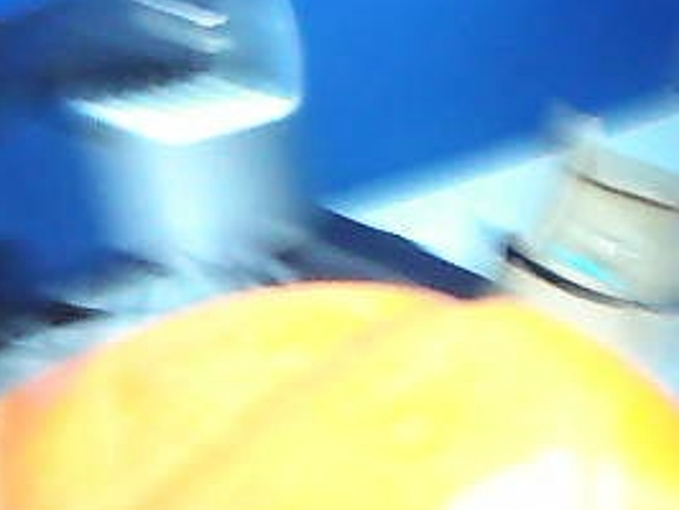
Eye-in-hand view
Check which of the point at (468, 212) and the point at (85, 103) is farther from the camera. point at (468, 212)
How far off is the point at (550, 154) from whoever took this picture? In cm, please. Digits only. 70.9
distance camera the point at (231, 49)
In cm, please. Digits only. 16.6
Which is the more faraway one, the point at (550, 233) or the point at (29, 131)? point at (550, 233)
